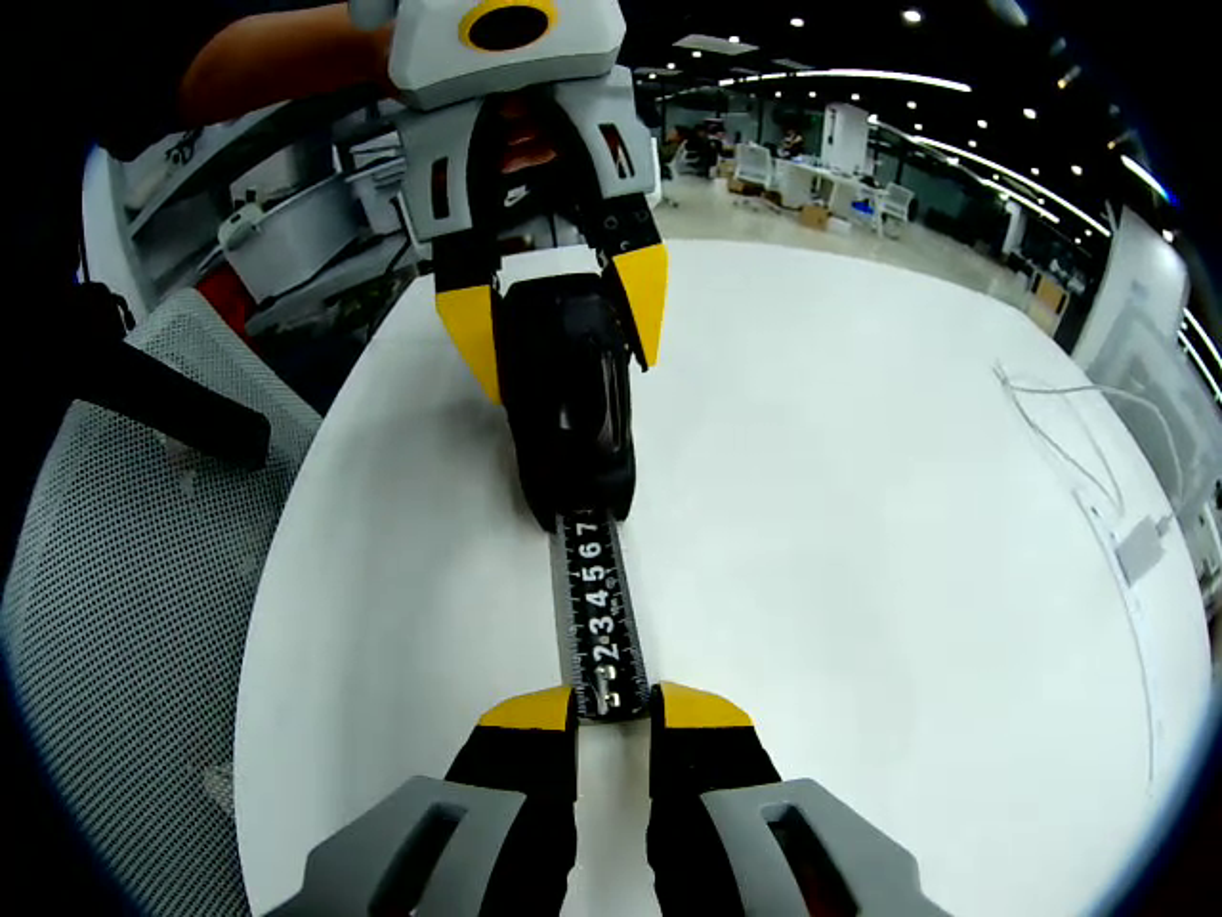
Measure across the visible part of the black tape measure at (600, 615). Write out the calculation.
Real span ≈ 2.1 cm
Opposite edges: (566, 622), (630, 609)
Span in pixels = √((630 - 566)² + (622 - 609)²) = 65 px
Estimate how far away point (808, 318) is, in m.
0.288
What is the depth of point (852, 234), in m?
2.738
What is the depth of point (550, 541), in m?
0.164
